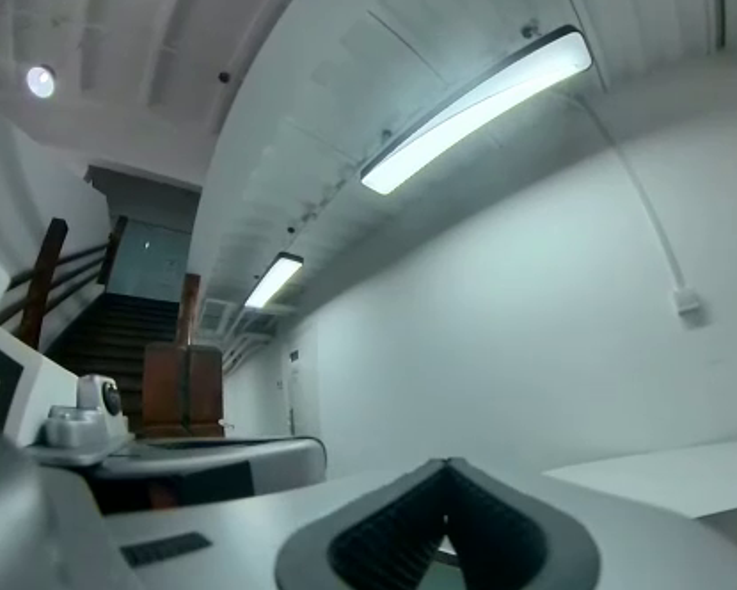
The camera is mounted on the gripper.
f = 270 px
Seen from the camera, pixel (670, 502) lies at a depth of 25.7 cm.
From the lens, pixel (446, 441) is about 134.3 cm away.
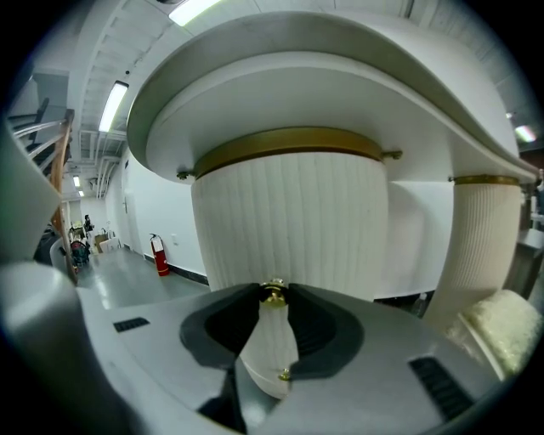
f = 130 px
Seen from the camera, the round ribbed pedestal at (289, 222) lies at a depth of 10.8 cm.
From the lens, pixel (184, 248) is about 101.3 cm away.
